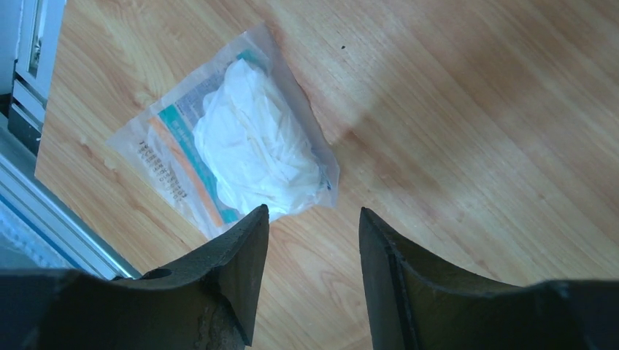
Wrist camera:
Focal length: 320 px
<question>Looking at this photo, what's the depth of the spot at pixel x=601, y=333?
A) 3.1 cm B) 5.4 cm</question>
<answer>A) 3.1 cm</answer>
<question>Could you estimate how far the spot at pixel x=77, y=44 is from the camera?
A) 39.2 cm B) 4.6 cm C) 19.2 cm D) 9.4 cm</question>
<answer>C) 19.2 cm</answer>
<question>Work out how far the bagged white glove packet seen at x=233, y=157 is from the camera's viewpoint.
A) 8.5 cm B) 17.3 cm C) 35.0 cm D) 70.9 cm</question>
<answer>B) 17.3 cm</answer>
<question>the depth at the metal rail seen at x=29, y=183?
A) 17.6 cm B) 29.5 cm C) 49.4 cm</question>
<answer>B) 29.5 cm</answer>
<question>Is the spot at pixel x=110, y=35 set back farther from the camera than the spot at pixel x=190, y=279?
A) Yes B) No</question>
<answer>A) Yes</answer>
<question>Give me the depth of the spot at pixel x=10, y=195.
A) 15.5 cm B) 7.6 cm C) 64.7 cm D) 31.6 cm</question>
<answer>D) 31.6 cm</answer>
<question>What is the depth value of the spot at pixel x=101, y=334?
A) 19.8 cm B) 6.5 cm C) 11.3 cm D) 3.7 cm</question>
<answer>D) 3.7 cm</answer>
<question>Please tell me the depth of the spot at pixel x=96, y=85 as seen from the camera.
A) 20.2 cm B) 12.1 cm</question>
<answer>A) 20.2 cm</answer>
